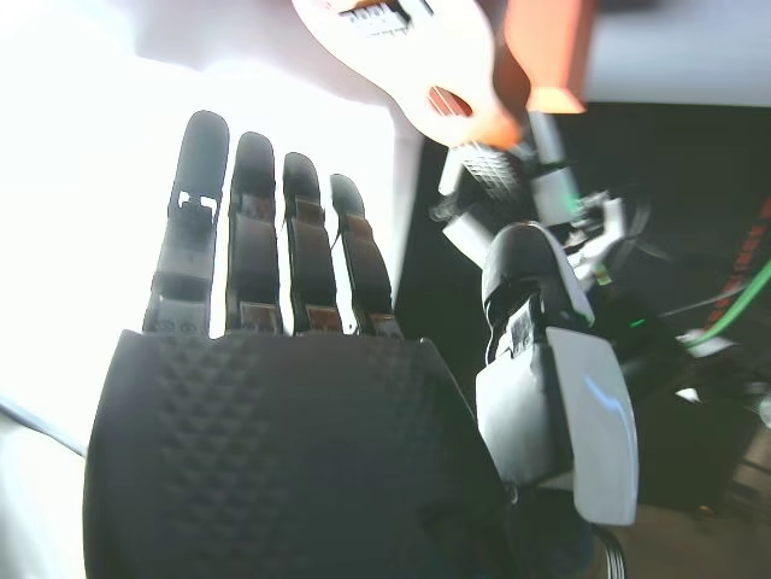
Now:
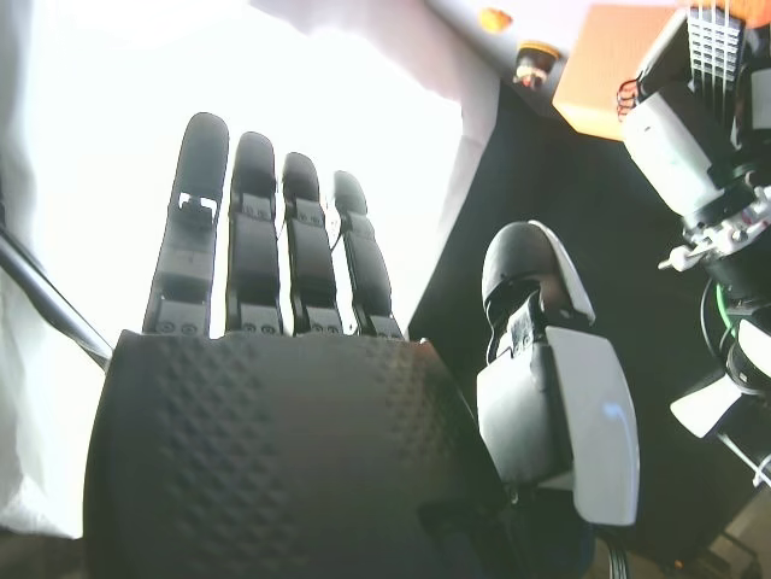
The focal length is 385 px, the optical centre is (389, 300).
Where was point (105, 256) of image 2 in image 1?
[44, 340]
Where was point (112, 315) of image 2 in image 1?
[67, 399]
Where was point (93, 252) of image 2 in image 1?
[30, 340]
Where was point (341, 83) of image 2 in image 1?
[256, 113]
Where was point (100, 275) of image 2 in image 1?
[44, 361]
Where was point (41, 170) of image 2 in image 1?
out of view
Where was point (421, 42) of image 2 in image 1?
[330, 56]
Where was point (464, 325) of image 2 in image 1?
[440, 322]
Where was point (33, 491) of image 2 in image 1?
out of view
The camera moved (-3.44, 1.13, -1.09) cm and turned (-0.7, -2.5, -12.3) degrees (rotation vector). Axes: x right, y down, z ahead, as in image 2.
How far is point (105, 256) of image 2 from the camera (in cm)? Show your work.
Match in image 1: (44, 340)
Lens distortion: too large to triangulate
Depth by eye ≈ 44.9 cm
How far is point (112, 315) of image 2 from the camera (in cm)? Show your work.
Match in image 1: (67, 399)
Lens distortion: too large to triangulate
Depth by eye ≈ 47.6 cm
